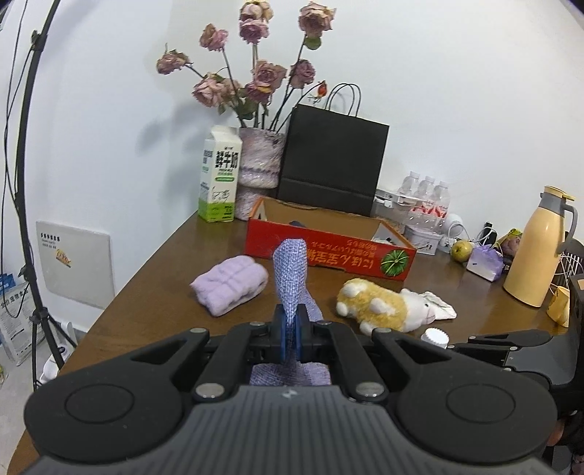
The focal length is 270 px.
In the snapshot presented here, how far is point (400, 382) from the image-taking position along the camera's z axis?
0.066 m

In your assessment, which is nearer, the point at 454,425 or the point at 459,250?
the point at 454,425

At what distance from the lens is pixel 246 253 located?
49.3 centimetres

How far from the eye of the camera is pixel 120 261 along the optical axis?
0.836 m

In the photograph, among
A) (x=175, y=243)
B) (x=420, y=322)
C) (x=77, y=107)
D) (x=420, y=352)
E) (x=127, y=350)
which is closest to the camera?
(x=420, y=352)

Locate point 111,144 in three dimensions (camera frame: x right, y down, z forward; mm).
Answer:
(-579, -318, 701)

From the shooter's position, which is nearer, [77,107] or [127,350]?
[127,350]

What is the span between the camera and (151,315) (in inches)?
11.03

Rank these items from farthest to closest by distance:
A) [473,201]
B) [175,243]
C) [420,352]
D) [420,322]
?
[473,201] > [175,243] > [420,322] > [420,352]

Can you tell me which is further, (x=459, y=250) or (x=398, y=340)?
(x=459, y=250)

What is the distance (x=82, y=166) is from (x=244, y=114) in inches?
24.17

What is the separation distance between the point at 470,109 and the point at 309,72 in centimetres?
63.3

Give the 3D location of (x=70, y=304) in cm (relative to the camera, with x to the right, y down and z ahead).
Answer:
(-94.6, 26.4, 86.6)

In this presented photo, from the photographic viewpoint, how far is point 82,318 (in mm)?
887

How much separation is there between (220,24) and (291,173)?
532mm

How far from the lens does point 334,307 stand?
38.3cm

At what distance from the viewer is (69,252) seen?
0.792 m

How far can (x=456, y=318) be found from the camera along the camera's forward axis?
0.398m

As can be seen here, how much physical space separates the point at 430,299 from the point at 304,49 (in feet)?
2.403

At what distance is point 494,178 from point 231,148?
953 mm

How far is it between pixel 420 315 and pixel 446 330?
92 millimetres

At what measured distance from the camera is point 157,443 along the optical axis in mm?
37

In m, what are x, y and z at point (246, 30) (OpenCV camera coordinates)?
(-0.087, -0.422, 0.415)
